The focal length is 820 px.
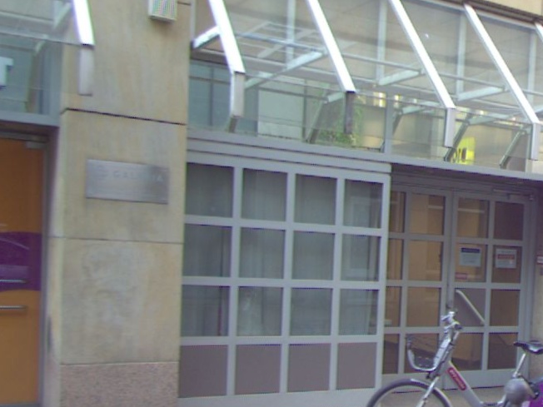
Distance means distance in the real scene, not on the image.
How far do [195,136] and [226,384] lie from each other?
6.72 feet

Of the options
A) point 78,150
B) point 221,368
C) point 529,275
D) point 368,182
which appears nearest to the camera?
point 78,150

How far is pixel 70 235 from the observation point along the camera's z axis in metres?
6.61

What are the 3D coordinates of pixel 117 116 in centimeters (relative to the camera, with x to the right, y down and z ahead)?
(-109, -60, 672)

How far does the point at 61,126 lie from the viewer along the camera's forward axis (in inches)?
259

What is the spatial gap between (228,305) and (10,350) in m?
1.76

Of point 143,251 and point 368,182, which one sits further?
point 368,182

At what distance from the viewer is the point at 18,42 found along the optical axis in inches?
223

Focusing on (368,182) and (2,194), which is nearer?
(2,194)

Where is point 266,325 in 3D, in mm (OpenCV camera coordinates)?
(-36, 1068, 7647)

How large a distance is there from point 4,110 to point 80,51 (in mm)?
1405

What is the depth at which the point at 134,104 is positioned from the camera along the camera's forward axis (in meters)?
6.78

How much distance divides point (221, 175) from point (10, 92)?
1.66 m

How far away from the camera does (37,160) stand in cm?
751

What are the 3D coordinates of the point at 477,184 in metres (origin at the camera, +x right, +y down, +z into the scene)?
(2.32, -0.24, 9.21)

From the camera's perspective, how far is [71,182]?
6630 mm

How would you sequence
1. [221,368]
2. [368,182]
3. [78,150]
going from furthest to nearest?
[368,182], [221,368], [78,150]

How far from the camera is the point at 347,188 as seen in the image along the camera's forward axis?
26.1 feet

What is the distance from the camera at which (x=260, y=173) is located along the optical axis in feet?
25.1

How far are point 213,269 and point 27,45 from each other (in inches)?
84.9

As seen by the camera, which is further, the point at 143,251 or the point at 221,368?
the point at 221,368

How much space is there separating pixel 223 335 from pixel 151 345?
30.2 inches

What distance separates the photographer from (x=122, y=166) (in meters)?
6.68
